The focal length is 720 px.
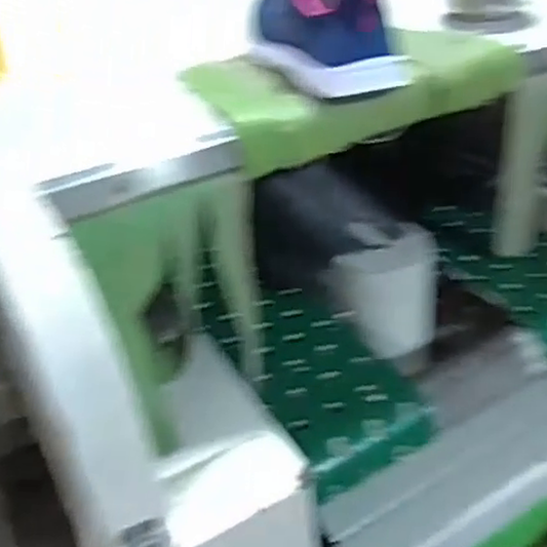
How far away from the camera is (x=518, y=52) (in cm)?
62.0

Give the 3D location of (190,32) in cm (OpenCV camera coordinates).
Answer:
(-13.2, -38.3, 113.2)

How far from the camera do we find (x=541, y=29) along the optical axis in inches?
25.79

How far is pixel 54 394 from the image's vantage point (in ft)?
1.274

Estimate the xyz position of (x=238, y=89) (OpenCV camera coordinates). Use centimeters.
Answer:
(-2.8, -14.9, 57.8)

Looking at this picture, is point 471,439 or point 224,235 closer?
point 224,235

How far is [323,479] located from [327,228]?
0.353 m

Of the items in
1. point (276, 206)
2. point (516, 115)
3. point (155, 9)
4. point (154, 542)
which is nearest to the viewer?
point (154, 542)

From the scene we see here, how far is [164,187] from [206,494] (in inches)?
8.39

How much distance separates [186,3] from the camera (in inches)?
43.75

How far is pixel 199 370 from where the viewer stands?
1.938 ft

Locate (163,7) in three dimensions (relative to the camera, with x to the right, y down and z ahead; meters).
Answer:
(-0.168, -0.408, 1.093)

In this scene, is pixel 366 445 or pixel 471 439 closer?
pixel 366 445

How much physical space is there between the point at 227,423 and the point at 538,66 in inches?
17.03

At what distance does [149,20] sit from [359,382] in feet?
2.316

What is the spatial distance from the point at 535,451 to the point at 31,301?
559mm

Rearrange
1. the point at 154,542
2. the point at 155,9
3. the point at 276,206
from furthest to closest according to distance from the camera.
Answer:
the point at 155,9
the point at 276,206
the point at 154,542

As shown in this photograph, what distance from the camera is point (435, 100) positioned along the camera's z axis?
58.0cm

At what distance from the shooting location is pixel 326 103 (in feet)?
1.764

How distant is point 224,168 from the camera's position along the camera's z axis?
0.524 m

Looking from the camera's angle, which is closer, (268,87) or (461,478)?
(268,87)

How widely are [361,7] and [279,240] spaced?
40.0 cm

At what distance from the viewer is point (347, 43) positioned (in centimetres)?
51.2
